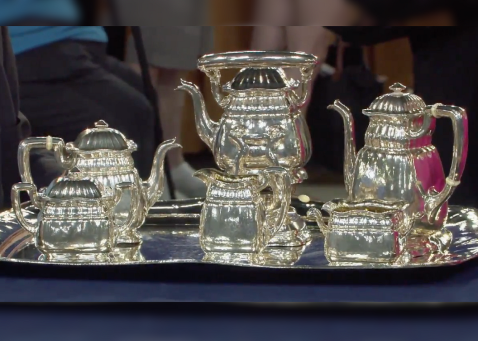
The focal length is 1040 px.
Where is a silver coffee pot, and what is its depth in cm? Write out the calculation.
Location: (404, 155)
Edge pixels: (373, 101), (442, 224)
Size in pixels = sqrt((442 - 373)^2 + (224 - 101)^2) = 141 px
Physical size ≈ 23.3 cm
Distance = focal length * physical size / size in pixels = 1040 * 23.3 / 141 = 171.9 cm
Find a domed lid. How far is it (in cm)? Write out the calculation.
Location: (396, 103)
Edge pixels: (362, 111), (423, 100)
Size in pixels = sqrt((423 - 362)^2 + (111 - 100)^2) = 62 px
Physical size ≈ 10.1 cm
Distance = focal length * physical size / size in pixels = 1040 * 10.1 / 62 = 169.4 cm
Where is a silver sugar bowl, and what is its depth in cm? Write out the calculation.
Location: (74, 215)
Edge pixels: (15, 215), (134, 215)
Size in pixels = 134 - 15 = 119 px
Physical size ≈ 18.8 cm
Distance = focal length * physical size / size in pixels = 1040 * 18.8 / 119 = 164.3 cm
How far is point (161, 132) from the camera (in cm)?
214.9
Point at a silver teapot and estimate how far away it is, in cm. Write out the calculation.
Location: (106, 167)
Edge pixels: (28, 138), (161, 192)
Size in pixels = sqrt((161 - 28)^2 + (192 - 138)^2) = 144 px
Physical size ≈ 24.7 cm
Distance = focal length * physical size / size in pixels = 1040 * 24.7 / 144 = 178.4 cm
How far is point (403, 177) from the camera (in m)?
1.705
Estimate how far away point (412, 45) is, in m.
2.076
